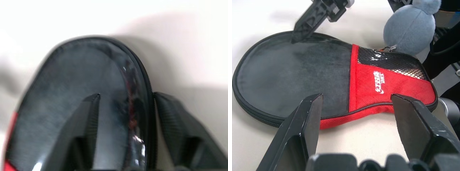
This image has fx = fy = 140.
> Estimate depth: the spot at pixel (54, 80).
roughly 5.5 in
> From where this photo was taken, how far away is the spot at pixel (45, 79)?
roughly 5.7 in
> What depth would a depth sensor at the camera report for the spot at pixel (153, 106)?
roughly 3.4 in
> Depth check: which is nearer the camera, the spot at pixel (158, 35) or the spot at pixel (179, 128)?
the spot at pixel (179, 128)
